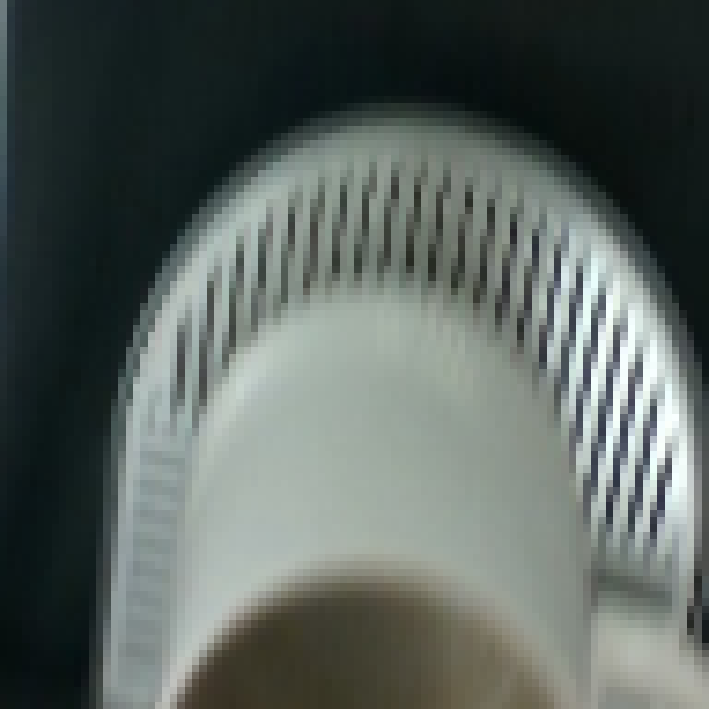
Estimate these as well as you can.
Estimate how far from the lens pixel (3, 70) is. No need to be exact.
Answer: Somewhere near 0.45 metres.
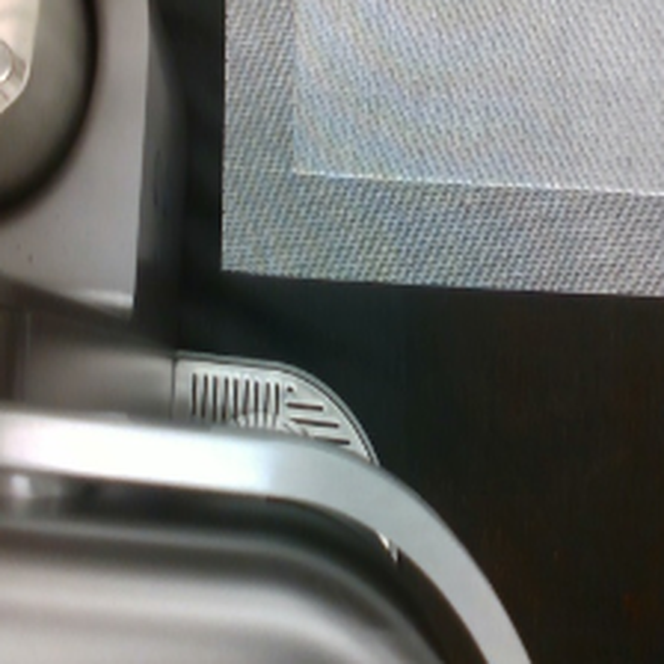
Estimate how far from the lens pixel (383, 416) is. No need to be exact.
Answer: Somewhere near 0.43 metres.
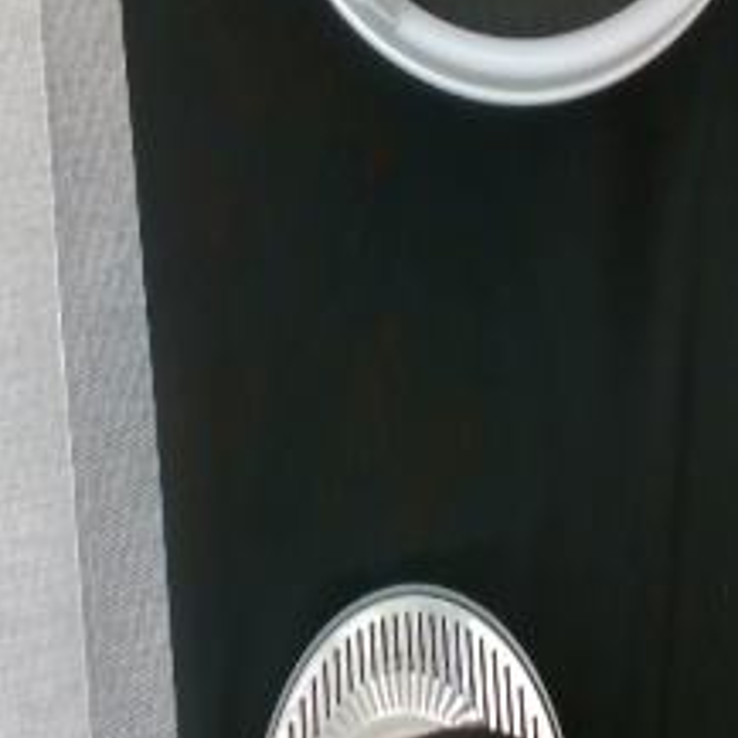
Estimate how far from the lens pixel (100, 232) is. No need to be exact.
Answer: Somewhere near 0.43 metres.
